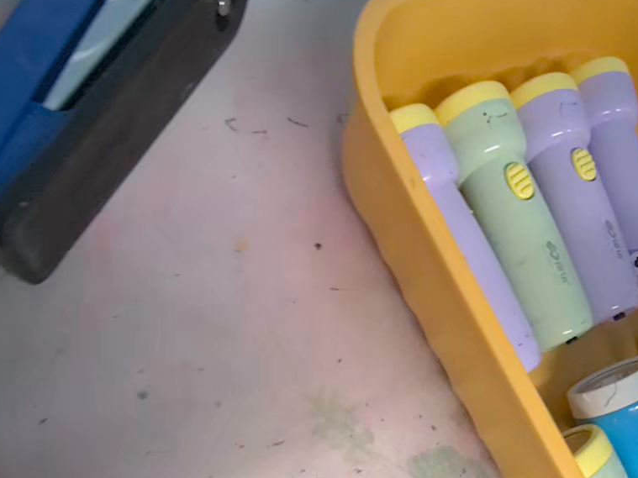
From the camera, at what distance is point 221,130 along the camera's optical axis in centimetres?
28.2

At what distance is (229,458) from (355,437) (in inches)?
2.00

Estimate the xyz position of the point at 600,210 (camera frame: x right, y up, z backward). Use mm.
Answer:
(139, 15, -266)

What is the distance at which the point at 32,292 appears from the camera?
234mm

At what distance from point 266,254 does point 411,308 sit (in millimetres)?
69

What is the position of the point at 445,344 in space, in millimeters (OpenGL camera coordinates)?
(53, -42, -233)

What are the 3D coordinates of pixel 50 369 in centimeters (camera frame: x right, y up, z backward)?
(-9.2, -4.5, -22.4)

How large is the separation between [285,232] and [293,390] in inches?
2.67

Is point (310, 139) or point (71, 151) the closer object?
point (71, 151)

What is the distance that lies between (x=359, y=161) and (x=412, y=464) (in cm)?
12.3

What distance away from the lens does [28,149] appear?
8.86 inches

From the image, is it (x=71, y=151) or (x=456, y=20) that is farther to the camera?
(x=456, y=20)

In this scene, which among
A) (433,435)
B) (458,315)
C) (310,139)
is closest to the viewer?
(458,315)

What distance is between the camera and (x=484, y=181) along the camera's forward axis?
26.3 cm

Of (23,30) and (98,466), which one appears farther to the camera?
(23,30)

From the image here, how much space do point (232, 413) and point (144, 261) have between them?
0.217 feet

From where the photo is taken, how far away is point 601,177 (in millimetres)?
285

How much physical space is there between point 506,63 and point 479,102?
0.051 m

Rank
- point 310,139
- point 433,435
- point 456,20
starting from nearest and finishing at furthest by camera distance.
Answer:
point 433,435 < point 456,20 < point 310,139

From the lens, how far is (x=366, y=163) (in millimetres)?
235

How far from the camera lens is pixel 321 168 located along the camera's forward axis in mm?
288

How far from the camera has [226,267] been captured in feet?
0.837

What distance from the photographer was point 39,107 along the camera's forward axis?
236 mm
